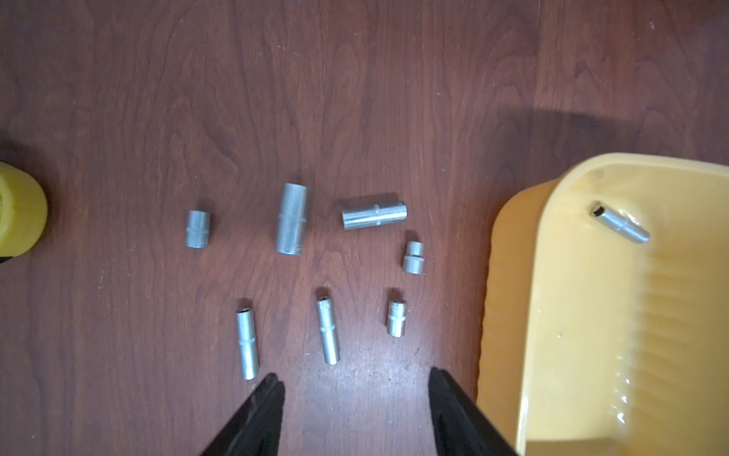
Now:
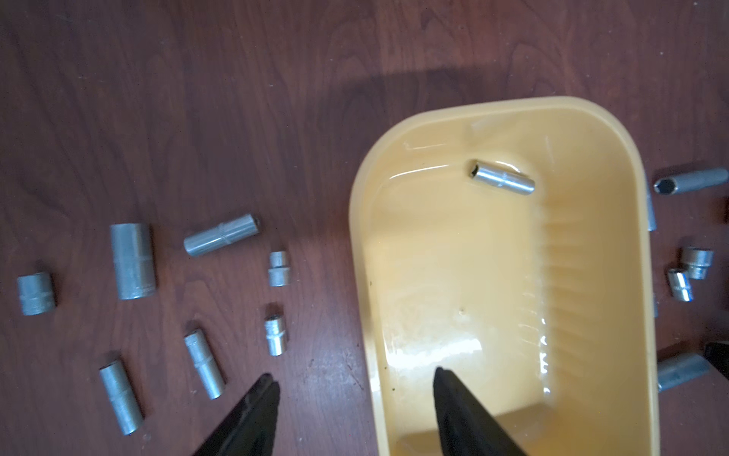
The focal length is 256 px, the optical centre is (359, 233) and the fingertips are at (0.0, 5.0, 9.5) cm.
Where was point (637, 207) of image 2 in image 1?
out of view
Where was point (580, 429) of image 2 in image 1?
out of view
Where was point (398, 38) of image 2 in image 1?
[553, 80]
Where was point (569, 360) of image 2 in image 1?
[651, 402]
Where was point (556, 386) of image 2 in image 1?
[630, 425]
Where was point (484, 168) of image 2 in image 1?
[609, 211]
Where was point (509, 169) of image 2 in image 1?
[628, 217]
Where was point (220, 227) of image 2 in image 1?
[376, 208]
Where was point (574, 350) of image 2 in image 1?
[659, 393]
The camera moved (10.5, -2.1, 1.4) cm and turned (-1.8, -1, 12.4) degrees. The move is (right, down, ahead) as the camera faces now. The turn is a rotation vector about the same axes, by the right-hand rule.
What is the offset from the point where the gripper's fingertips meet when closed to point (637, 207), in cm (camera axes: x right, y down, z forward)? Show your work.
Match in image 1: out of view, so can't triangulate
Depth by eye ≈ 14.1 cm
Right of the camera = (x - centre x) · depth / focal length = (637 - 359) · 14.1 / 256 = 15.3 cm
Down from the camera = (y - centre y) · depth / focal length = (207 - 233) · 14.1 / 256 = -1.4 cm
Offset = (right, down, depth) - fingertips = (15.3, -1.4, 14.1) - (0.0, 5.0, 9.5) = (15.3, -6.4, 4.6) cm
Would closing now pinch that exact spot? no
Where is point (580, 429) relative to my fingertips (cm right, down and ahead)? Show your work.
Match in image 1: out of view, so can't triangulate
Depth by eye ≈ 18.5 cm
Right of the camera ≈ 16.1 cm
Down from the camera ≈ 13.3 cm
Offset = (right, down, depth) - fingertips = (16.1, 13.3, 18.5) - (0.0, 5.0, 9.5) = (16.1, 8.3, 9.0) cm
Would closing now pinch that exact spot? no
